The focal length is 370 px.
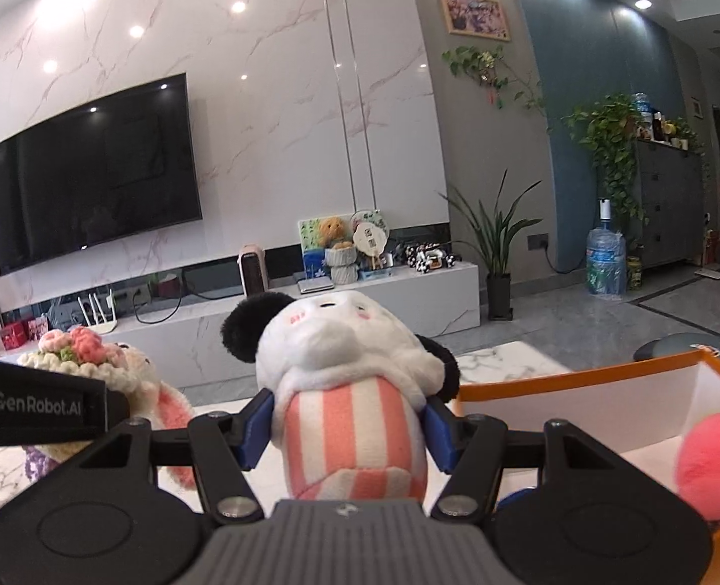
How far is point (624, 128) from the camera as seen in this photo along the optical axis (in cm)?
175.4

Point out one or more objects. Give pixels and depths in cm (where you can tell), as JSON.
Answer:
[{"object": "fluffy pink ball", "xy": [717, 463]}, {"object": "orange box", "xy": [581, 383], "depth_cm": 28.6}, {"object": "plush panda", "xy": [350, 373], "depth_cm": 10.4}]

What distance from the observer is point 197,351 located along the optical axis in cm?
144.5

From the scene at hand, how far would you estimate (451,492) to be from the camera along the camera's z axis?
0.200ft

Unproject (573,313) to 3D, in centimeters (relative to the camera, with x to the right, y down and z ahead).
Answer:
(110.4, 9.7, 172.4)

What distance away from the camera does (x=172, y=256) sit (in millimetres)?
1584

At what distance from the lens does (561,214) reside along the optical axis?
2039mm

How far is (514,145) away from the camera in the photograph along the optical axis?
1889mm

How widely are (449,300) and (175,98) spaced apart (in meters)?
1.517

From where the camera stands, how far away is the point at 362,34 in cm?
154.9

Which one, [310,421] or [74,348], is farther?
[74,348]

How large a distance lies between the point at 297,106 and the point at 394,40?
24.59 inches

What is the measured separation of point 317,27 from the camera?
1491mm

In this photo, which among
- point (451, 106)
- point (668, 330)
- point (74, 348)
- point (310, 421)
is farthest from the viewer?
point (451, 106)

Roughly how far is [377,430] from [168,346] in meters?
1.548

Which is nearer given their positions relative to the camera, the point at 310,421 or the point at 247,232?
the point at 310,421

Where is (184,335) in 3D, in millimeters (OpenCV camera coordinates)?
(-714, 172, 1418)

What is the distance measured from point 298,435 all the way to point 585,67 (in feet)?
9.362
